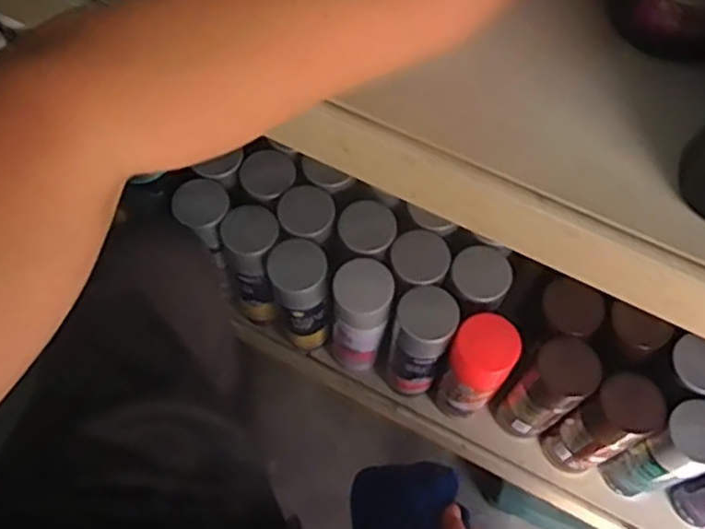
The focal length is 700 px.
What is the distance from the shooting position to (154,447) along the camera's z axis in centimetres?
56.7

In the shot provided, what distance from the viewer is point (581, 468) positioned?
810 millimetres

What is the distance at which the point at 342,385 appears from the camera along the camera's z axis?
2.947 ft

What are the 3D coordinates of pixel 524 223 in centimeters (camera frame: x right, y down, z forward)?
(9.4, -2.2, 38.5)

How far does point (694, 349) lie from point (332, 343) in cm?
43.4

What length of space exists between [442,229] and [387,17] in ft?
1.481

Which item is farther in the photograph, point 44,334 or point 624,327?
point 624,327

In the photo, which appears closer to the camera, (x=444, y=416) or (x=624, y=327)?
(x=624, y=327)

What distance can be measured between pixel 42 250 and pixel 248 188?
0.566 metres

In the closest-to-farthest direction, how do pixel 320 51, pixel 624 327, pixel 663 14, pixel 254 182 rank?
pixel 320 51
pixel 663 14
pixel 624 327
pixel 254 182

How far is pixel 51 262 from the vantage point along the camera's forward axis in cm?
23.0

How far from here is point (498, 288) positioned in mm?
718

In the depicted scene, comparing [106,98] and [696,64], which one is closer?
[106,98]

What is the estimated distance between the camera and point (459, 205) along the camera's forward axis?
40.0 centimetres

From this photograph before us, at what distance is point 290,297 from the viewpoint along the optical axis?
2.409 ft

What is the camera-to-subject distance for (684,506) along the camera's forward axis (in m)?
0.783

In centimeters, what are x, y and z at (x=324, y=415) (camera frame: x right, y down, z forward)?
(-4.7, 25.6, 118.6)

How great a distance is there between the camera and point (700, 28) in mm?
380

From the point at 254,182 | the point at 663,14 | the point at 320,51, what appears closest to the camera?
the point at 320,51

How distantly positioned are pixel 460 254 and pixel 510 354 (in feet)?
0.381

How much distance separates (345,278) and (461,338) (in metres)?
0.133

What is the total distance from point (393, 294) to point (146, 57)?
0.494 metres

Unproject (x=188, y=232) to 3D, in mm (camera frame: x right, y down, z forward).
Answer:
(-176, -34, 746)
